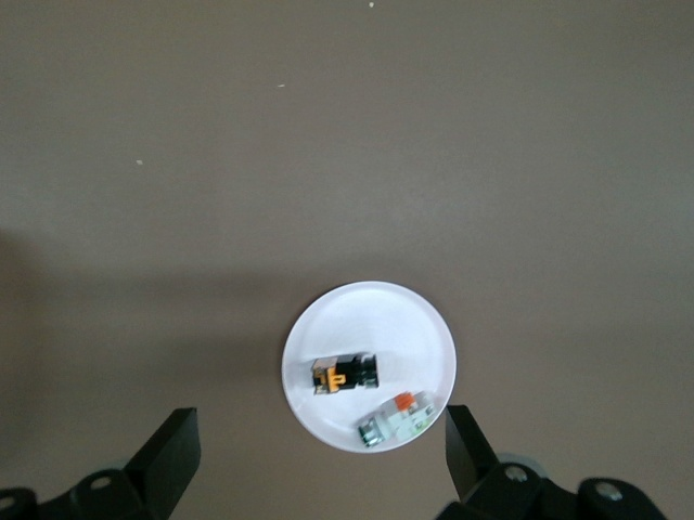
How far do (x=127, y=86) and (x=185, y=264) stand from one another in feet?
0.64

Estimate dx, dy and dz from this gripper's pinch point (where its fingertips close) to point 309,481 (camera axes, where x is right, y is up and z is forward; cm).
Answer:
(-3.3, -18.5, 30.0)

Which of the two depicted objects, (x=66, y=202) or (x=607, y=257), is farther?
(x=607, y=257)

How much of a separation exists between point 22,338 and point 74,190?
0.542 ft

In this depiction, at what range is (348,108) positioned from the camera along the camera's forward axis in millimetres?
445

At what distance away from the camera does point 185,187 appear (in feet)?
1.44

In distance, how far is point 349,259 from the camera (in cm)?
45.4

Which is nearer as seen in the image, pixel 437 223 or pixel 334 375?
pixel 334 375

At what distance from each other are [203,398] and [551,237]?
42.1cm

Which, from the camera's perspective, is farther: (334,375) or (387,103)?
(387,103)

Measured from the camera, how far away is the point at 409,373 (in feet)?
1.51

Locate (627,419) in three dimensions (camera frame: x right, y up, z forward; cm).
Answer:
(32.3, -18.4, 48.3)

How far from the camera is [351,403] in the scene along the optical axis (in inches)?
18.06

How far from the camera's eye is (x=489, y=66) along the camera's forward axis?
0.45 m

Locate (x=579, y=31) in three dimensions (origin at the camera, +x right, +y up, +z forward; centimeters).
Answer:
(25.3, 25.3, 45.7)

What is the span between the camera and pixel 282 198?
0.45 metres

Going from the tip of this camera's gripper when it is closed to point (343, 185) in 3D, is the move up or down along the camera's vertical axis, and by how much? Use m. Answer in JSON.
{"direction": "up", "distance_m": 0.141}

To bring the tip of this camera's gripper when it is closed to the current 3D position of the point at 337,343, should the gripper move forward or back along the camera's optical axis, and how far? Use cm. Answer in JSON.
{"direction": "forward", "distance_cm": 29.1}

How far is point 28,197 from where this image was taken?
0.43 metres

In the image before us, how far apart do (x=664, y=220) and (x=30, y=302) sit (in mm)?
699

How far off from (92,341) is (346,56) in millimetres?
404

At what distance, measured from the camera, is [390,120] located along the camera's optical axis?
44.9 cm

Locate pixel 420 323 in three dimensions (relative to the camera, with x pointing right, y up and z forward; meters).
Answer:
(0.077, -0.067, 0.455)

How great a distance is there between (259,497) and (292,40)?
0.50m

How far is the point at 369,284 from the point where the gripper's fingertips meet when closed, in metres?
0.28
